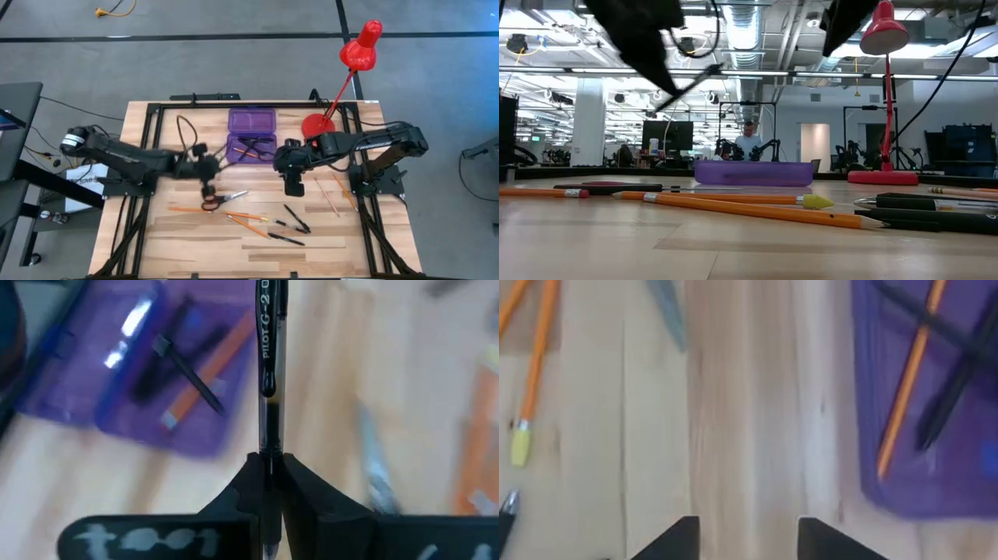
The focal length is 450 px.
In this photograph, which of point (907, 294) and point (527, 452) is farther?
point (907, 294)

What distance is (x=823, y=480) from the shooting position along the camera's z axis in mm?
311

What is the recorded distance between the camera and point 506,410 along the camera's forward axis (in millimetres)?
291

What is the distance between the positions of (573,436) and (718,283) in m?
0.15

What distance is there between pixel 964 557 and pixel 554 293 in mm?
339

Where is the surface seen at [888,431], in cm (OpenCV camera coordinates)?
(9.5, 0.9, 31.7)

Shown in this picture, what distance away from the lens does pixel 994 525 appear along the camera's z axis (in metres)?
0.32

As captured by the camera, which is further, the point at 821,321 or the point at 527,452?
the point at 821,321

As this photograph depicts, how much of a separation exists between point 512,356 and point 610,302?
0.08m

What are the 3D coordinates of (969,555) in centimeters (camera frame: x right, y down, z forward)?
(15.2, 9.4, 31.4)

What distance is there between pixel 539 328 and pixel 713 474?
0.16m

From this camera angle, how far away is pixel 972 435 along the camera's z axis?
327 mm

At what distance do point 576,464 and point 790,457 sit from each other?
0.479ft

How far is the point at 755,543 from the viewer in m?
0.30

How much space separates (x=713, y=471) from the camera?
0.991 feet

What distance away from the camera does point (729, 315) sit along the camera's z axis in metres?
0.32

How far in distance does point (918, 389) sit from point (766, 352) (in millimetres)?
110

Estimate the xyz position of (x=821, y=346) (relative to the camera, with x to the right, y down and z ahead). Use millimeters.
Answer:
(50, -51, 327)

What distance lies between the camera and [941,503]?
1.019ft

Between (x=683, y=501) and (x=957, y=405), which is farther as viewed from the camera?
(x=957, y=405)

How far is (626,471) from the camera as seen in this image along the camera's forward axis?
0.29 meters
